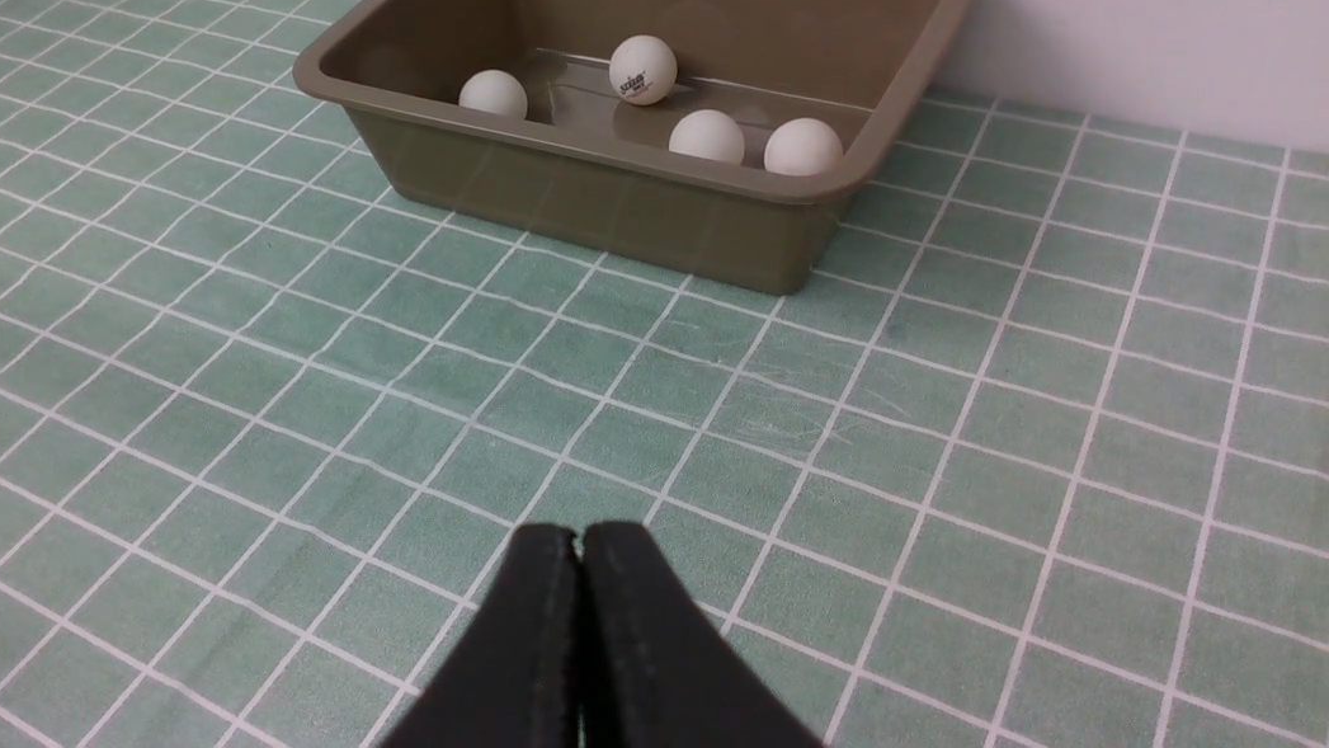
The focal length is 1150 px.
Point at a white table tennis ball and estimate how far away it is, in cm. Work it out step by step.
Pixel: (644, 57)
Endpoints: (642, 36), (642, 104)
Size in the image = 104 - 36 = 68 px
True size: about 3.6 cm
Depth = focal length * true size / size in the image = 1150 * 3.6 / 68 = 60.9 cm
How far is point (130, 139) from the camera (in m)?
0.625
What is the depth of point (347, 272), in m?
0.536
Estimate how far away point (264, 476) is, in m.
0.449
